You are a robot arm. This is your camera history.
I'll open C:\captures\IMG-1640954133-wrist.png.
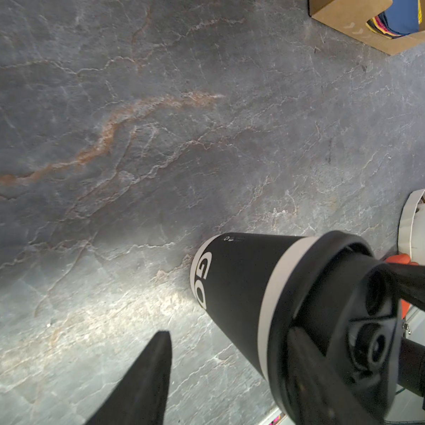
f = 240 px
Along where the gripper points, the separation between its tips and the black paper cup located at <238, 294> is 3.1 centimeters.
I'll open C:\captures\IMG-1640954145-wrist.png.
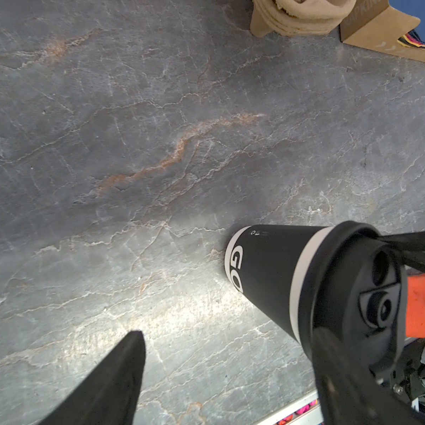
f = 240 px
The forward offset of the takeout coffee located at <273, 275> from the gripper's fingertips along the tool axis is 6.2 centimeters.
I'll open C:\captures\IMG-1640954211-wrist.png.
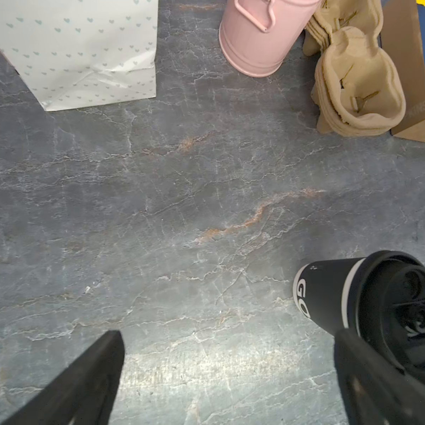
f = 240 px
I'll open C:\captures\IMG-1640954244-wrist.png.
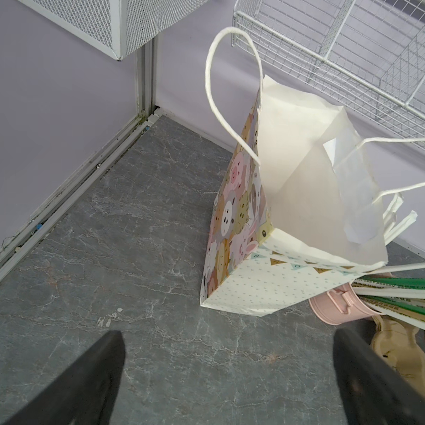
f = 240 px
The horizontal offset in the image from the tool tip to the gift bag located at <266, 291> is 5.6 centimeters to the right.
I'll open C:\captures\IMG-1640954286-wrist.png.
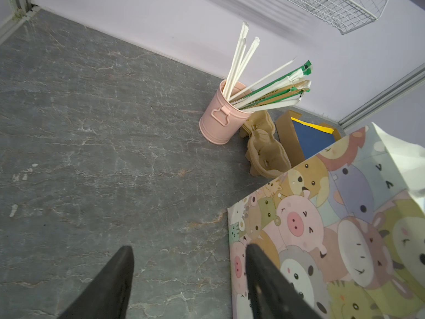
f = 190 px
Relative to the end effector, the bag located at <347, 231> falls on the right.
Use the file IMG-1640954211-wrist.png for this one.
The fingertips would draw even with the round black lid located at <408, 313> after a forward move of 5.8 centimeters.
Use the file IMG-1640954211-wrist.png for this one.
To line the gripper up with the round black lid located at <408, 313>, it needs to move 13.3 centimeters to the right.
